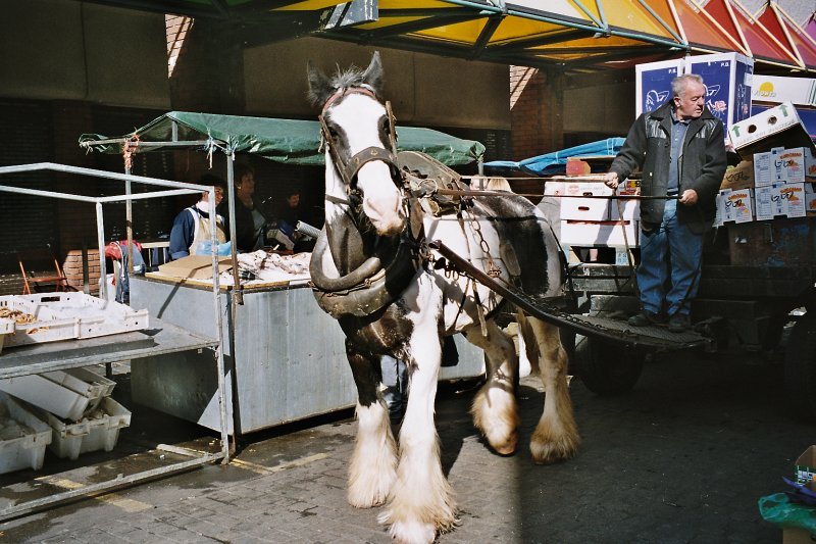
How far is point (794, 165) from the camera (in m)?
6.066
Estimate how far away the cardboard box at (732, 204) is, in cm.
631.2
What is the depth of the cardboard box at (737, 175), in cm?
639.6
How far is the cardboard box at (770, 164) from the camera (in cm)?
619.7
